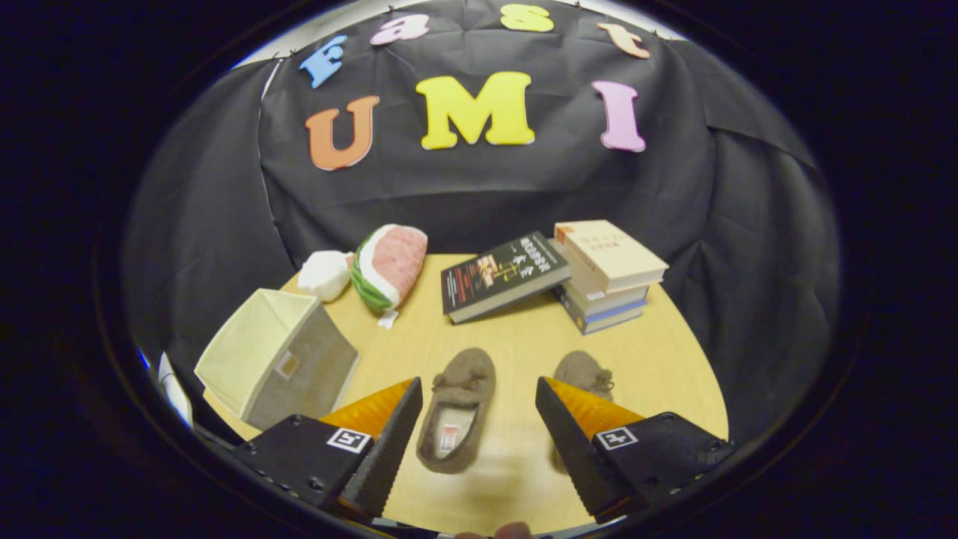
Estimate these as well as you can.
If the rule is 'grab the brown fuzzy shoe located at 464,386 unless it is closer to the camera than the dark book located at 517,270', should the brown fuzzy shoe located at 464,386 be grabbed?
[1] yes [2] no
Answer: [2] no
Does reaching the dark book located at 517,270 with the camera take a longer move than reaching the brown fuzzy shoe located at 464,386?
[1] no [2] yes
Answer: [2] yes
